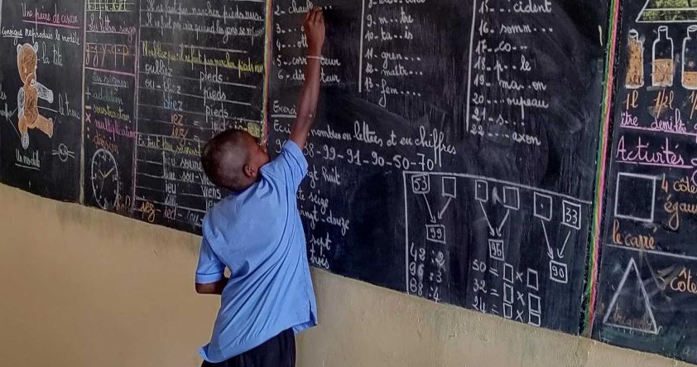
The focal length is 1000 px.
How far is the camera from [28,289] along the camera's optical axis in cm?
470

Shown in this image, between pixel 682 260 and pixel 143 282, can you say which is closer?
pixel 682 260

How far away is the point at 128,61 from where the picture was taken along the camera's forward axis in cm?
386

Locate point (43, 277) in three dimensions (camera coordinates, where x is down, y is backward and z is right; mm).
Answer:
(438, -4586, -1421)

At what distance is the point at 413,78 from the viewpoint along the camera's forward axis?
278 centimetres

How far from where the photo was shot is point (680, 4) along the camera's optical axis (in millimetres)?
2188

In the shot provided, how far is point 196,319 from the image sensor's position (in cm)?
366

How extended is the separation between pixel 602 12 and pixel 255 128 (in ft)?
4.40

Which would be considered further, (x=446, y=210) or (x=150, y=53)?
(x=150, y=53)

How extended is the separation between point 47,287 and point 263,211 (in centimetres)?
214

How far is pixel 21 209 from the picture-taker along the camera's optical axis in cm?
471

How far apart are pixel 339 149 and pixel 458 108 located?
1.57 feet

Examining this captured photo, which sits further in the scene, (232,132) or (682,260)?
(232,132)

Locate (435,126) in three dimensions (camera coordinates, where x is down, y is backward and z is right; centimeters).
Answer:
(-16, -273, 23)

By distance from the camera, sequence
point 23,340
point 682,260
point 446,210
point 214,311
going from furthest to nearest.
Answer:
point 23,340
point 214,311
point 446,210
point 682,260

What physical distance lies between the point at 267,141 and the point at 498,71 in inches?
37.8

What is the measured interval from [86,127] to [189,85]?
80cm

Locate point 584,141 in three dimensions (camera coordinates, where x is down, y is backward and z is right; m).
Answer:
(-0.10, -2.39, 0.55)

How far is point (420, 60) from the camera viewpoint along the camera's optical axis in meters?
2.76

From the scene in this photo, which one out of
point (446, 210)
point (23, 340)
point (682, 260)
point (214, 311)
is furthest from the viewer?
point (23, 340)

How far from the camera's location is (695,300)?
2.23 m

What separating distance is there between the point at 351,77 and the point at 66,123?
181 centimetres

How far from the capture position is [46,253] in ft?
14.9
